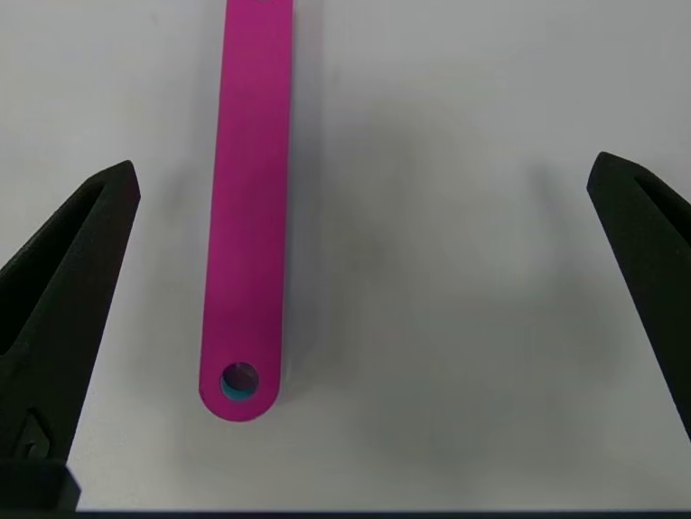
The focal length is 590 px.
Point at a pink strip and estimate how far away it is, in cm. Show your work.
Location: (247, 205)
Endpoints: (213, 188), (286, 193)
Apparent span = sqrt((286 - 213)^2 + (193 - 188)^2) = 73 px
Physical span: about 1.9 cm
Distance = focal length * physical span / apparent span = 590 * 1.9 / 73 = 15.4 cm
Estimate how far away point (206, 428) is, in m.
0.151
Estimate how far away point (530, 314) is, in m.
0.161
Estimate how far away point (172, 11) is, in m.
0.188
